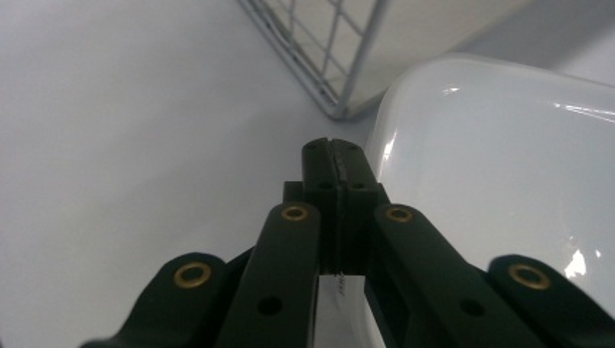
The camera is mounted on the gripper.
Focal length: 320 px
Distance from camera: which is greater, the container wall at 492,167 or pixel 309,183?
It would be the container wall at 492,167.

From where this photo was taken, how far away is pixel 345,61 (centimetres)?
Roughly 17.1 cm.

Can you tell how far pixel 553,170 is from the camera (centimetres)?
Somewhere near 16.8 cm.

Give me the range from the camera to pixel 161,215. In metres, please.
Maybe 0.145 m.

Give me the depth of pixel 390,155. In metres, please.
Around 0.159 m.

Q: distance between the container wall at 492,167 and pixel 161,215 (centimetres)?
Looks like 16.8 cm.

